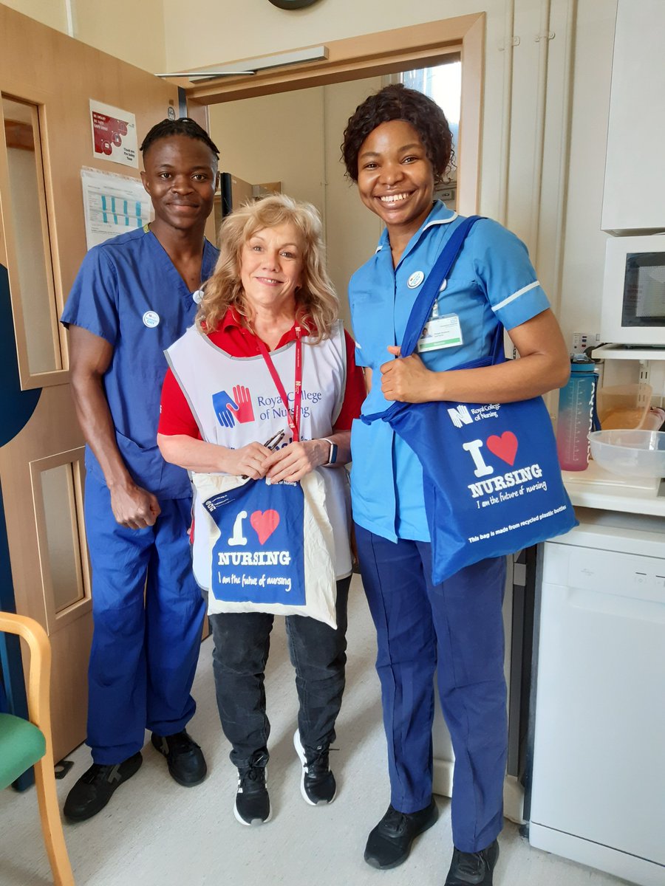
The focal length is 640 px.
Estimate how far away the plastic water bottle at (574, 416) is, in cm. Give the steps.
Opposite edges: (583, 361), (573, 472)
Physical span ≈ 26.6 cm
Span in pixels = √((583 - 573)² + (472 - 361)²) = 111 px
Distance from the camera = focal length × physical span / span in pixels = 640 × 26.6 / 111 = 153.4 cm
